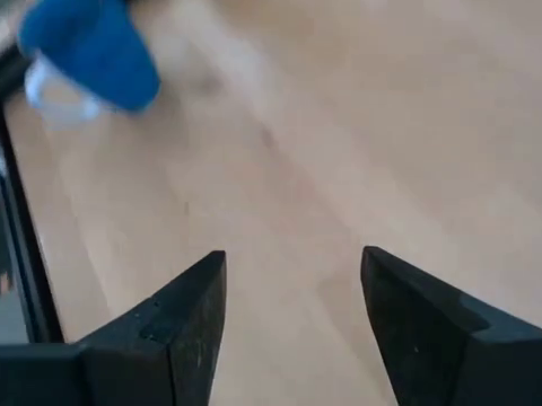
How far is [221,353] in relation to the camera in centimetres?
25.0

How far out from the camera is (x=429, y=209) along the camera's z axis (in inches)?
9.62

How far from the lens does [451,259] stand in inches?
9.01

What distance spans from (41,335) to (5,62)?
0.336m

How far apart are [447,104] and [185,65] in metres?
0.249

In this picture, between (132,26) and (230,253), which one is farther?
(132,26)

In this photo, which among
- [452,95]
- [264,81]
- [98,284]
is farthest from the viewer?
[264,81]

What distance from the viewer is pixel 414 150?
10.36 inches

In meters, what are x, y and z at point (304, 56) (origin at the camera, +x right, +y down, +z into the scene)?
(0.030, -0.130, 0.328)

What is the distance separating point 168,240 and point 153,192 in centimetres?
5.2

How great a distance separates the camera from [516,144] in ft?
0.797

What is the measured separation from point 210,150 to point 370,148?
0.135 meters

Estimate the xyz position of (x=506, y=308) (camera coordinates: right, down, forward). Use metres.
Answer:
(0.134, 0.060, 0.210)

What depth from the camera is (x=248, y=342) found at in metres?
0.247

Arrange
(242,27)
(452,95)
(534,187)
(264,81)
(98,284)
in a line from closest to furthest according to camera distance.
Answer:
(534,187)
(452,95)
(98,284)
(264,81)
(242,27)

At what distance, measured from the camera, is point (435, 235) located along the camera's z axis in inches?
9.34

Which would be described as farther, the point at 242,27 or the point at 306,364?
the point at 242,27

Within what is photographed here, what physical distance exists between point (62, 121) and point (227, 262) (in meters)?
0.275

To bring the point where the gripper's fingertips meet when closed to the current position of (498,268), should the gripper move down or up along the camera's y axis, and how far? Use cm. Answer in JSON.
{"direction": "down", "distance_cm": 2.0}

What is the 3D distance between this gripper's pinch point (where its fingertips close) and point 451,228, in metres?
0.166

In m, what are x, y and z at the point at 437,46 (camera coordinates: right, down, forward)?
(0.130, -0.123, 0.290)

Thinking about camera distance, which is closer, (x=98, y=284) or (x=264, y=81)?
(x=98, y=284)

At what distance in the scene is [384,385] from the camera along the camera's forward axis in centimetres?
21.4

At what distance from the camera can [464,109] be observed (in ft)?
0.863

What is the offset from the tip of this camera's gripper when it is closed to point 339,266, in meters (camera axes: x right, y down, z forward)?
(0.039, 0.024, 0.139)

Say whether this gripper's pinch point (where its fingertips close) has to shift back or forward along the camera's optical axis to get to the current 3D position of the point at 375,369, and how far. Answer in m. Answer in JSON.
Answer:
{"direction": "forward", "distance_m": 0.109}

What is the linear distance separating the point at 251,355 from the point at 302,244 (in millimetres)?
83
